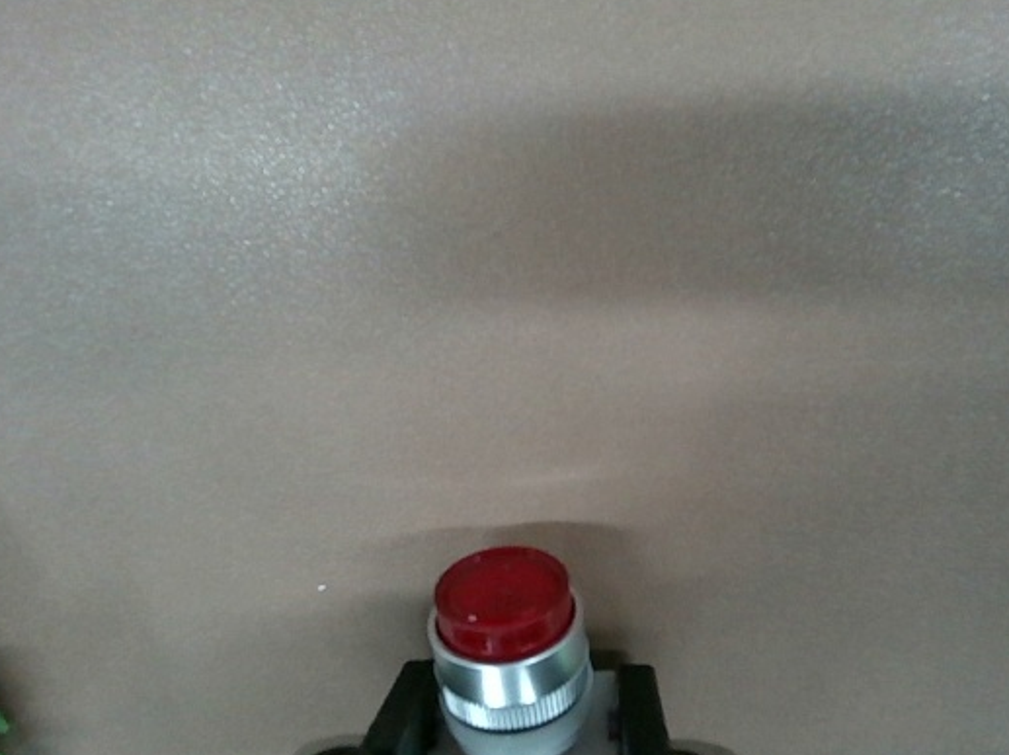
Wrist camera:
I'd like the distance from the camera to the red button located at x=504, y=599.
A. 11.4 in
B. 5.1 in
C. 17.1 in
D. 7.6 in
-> B.
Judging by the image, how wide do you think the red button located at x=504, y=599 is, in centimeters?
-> 2.3 cm
